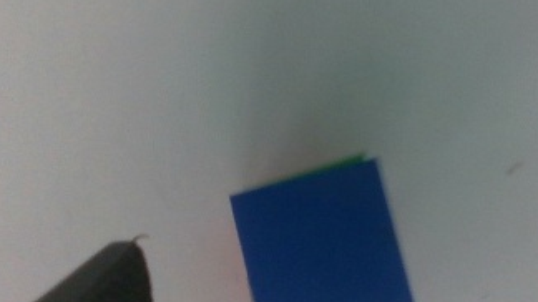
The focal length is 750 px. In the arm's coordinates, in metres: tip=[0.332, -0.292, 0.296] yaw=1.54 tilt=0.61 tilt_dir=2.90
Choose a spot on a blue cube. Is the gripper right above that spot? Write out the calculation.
Blue cube: pixel (321, 254)
Where the gripper would land: (322, 270)
Gap right in the image ≈ 0.000 m
Gap up in the image ≈ 0.005 m
Image right, in the arm's axes = (cos(yaw), sin(yaw)) = (cos(1.54), sin(1.54)) = (0.031, 1.000)
Image up, in the arm's axes = (-sin(yaw), cos(yaw)) = (-1.000, 0.031)
Move = gap right × image right + gap up × image up = 0.000 × (0.031, 1.000) + 0.005 × (-1.000, 0.031) = (-0.005, 0.000) m
Goal = tip + move = (0.332, -0.292) + (-0.005, 0.000) = (0.327, -0.292) m
Distance to move = √((-0.005)² + 0.000²) = 0.005 m
Lined up (within 0.02 m)? 0.005 < 0.02, so yes
